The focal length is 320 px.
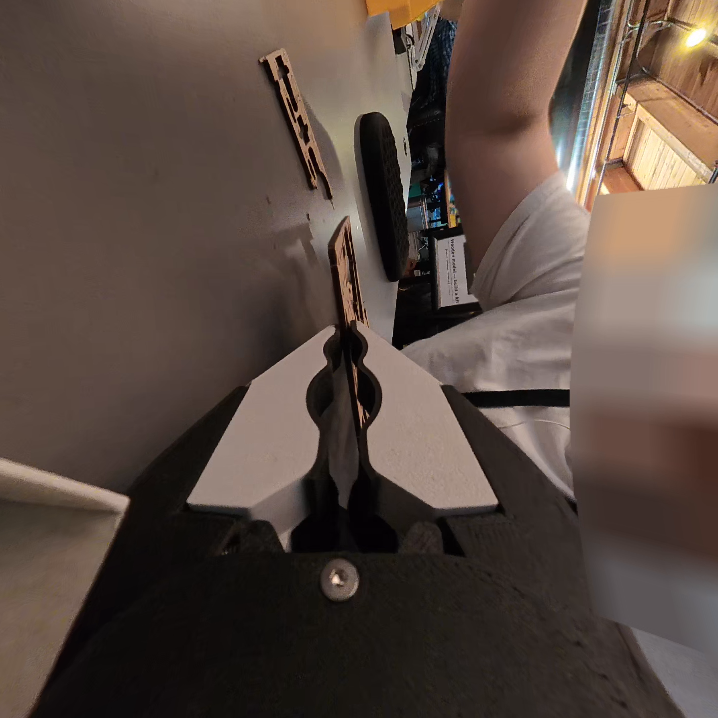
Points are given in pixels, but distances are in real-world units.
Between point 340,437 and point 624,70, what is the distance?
6.768 m

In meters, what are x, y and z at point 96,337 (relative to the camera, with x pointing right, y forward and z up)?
(-0.065, 0.078, 0.005)

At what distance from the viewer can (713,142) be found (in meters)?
3.387

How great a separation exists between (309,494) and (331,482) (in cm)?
12.5

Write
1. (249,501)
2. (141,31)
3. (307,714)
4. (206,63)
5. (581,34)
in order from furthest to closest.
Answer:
1. (581,34)
2. (206,63)
3. (141,31)
4. (249,501)
5. (307,714)

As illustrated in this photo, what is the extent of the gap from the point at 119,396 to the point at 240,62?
0.153 m

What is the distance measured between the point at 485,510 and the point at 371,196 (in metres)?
0.347

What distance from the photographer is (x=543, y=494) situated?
2.67 inches

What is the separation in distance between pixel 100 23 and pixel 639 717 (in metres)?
0.173

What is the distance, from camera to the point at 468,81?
0.913 feet

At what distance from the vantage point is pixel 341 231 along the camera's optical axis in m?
0.147

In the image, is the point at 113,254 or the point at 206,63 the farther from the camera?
the point at 206,63

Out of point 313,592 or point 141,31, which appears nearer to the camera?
point 313,592

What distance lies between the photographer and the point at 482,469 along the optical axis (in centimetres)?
7.2

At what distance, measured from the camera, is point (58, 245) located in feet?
0.233

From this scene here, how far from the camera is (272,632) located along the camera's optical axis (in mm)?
45

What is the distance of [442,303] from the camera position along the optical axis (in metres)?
0.863

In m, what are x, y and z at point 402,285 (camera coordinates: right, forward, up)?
(0.127, 0.954, 0.217)

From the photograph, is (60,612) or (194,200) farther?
(194,200)

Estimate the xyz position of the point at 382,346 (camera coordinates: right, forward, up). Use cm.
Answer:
(0.8, 11.4, 0.4)

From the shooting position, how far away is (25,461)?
0.064 meters

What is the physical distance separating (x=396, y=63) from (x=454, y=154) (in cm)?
41.3

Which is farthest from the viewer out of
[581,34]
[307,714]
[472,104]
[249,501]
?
[581,34]
